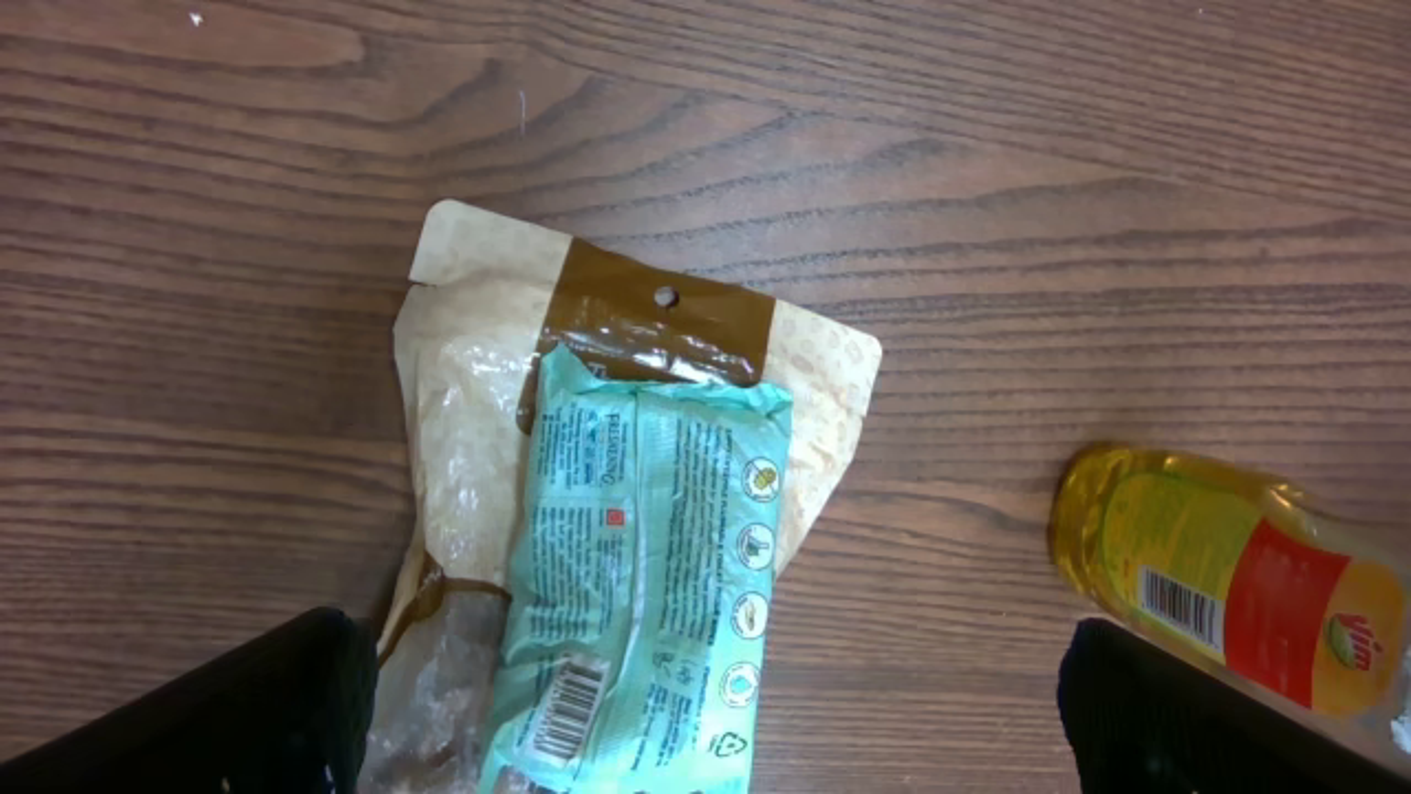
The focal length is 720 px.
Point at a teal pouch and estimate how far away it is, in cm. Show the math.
Pixel: (625, 706)
Opposite edges: (512, 568), (768, 604)
Apparent size = sqrt((768 - 512)^2 + (604 - 568)^2) = 259 px
Real size ≈ 7.3 cm
Depth = focal length * real size / apparent size = 720 * 7.3 / 259 = 20.3 cm
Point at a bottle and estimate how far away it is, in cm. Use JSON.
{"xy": [1193, 543], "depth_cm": 21.5}
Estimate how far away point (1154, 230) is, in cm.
26.3
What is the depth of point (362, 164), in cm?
21.5
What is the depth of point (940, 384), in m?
0.258
